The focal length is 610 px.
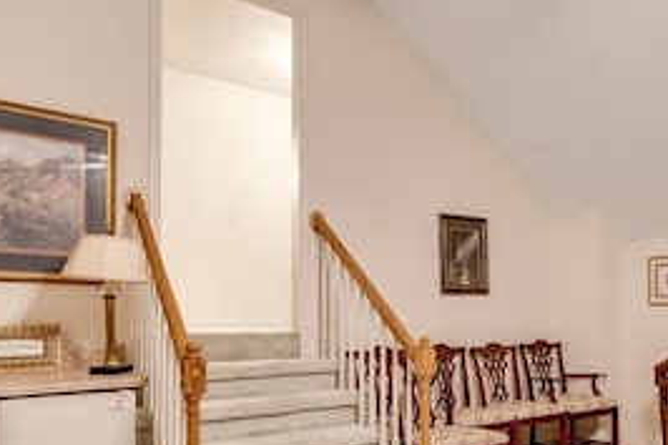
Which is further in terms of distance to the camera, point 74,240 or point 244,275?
point 244,275

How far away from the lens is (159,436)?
9.29ft

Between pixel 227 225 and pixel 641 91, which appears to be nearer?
pixel 641 91

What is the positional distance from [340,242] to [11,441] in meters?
2.12

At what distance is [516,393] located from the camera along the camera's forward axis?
4749mm

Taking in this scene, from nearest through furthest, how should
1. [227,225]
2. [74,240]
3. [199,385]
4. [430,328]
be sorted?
[199,385] → [74,240] → [430,328] → [227,225]

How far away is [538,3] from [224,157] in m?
2.85

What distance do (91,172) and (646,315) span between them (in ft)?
13.7

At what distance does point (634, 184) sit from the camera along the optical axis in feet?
14.9

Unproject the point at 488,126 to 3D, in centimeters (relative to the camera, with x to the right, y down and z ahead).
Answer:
(133, -76, 513)

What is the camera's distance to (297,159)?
4324 millimetres

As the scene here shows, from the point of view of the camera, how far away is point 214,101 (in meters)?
5.61

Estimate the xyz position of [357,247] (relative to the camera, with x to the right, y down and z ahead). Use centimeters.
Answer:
(21, 22, 446)

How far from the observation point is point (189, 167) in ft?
17.8

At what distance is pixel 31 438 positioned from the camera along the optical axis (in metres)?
2.50

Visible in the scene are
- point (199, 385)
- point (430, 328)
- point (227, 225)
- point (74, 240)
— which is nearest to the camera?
point (199, 385)

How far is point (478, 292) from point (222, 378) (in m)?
2.38

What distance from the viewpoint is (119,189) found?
12.0 feet

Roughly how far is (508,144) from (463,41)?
972 millimetres

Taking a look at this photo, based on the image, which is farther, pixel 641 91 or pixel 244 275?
pixel 244 275

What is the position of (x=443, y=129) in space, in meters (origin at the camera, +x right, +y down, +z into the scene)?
(0.93, -0.71, 5.01)

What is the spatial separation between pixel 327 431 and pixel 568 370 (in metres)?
2.75

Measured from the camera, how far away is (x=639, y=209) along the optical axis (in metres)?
4.69
